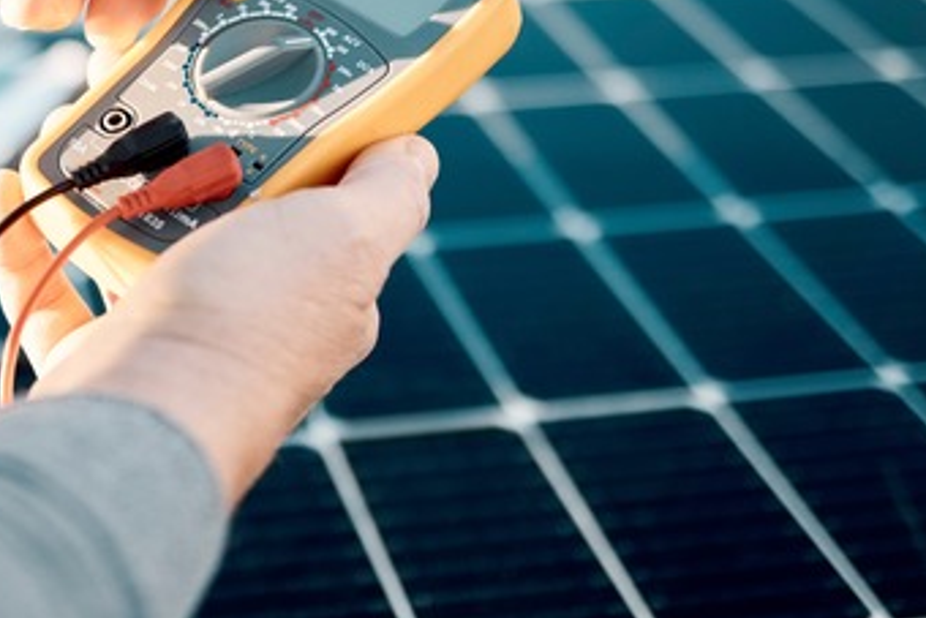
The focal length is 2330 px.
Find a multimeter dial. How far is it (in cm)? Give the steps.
Pixel: (257, 69)
Edges: (189, 77), (325, 58)
Apparent size = sqrt((325 - 189)^2 + (77 - 58)^2) = 137 px
Real size ≈ 3.7 cm
Depth = focal length * real size / apparent size = 2330 * 3.7 / 137 = 62.9 cm
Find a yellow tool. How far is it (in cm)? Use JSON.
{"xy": [290, 63], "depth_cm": 63.4}
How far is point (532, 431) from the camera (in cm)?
65.7
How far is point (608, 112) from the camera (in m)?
0.817
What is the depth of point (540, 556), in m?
0.613
